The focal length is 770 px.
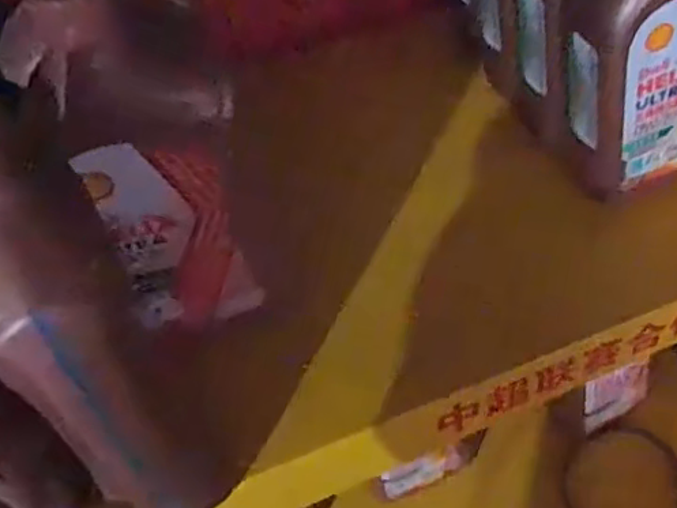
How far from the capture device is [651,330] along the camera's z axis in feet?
1.51

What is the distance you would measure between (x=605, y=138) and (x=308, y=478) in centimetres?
26.7

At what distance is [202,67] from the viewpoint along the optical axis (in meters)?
0.41

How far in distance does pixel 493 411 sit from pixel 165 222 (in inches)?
8.42

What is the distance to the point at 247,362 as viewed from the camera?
461 mm

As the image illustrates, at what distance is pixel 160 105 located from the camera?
407 mm

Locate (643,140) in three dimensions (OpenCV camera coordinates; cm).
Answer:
(19.5, -7.2, 46.6)

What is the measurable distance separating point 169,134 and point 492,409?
0.24 meters

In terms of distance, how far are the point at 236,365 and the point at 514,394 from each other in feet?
0.53

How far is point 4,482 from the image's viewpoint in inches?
13.64

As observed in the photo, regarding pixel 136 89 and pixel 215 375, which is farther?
pixel 215 375

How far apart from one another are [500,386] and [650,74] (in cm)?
20.7

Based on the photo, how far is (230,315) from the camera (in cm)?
45.6

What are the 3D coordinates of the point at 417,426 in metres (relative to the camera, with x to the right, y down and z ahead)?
(0.046, 0.098, 0.439)

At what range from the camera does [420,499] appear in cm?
75.8

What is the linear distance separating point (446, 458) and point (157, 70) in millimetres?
503

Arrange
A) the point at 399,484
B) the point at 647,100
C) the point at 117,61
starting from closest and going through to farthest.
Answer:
the point at 117,61 → the point at 647,100 → the point at 399,484

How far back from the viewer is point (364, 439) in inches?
17.01

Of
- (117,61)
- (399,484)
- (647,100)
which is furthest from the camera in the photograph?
(399,484)

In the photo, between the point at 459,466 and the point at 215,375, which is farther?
the point at 459,466

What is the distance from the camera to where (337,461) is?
430mm

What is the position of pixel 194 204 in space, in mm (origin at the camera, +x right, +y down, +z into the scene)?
(-74, -26, 430)

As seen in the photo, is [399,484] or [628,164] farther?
[399,484]
